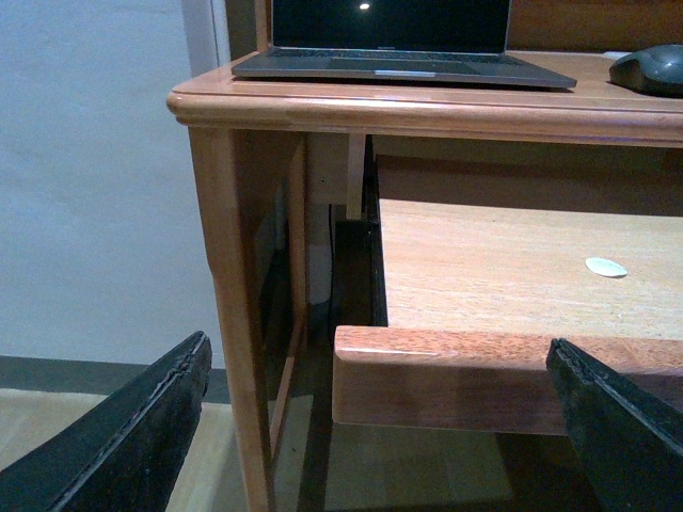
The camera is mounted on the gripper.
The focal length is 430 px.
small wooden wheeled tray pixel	Not visible
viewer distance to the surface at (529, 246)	0.301 m
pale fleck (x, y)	(605, 268)
